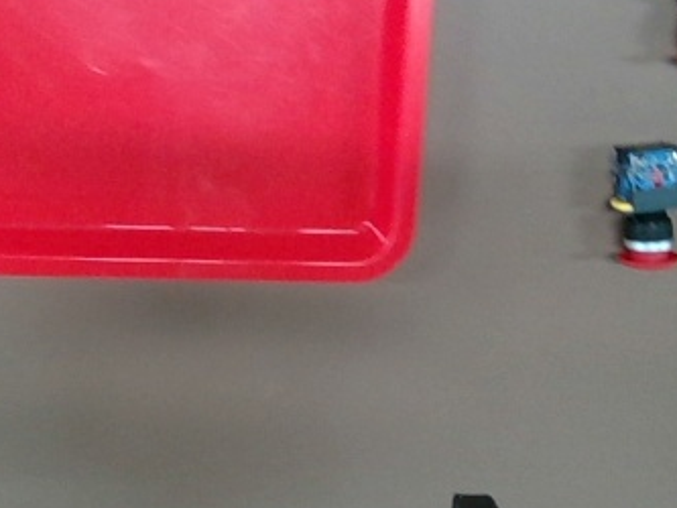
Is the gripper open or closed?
Can't tell; too little of it is visible.
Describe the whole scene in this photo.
A shiny red plastic tray fills the upper left of the view, resting on a plain grey-brown surface. At the right edge is a small object with a patterned blue top, black and white bands and a red base. Small dark bits of other things just show at the bottom and top-right edges.
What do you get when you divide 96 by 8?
Dividing 96 by 8 gives 12.
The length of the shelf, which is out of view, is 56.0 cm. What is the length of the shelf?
56.0 cm
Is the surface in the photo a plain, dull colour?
Yes, it's a plain grey-brown.
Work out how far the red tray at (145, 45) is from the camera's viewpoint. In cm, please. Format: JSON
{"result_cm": 46.6}
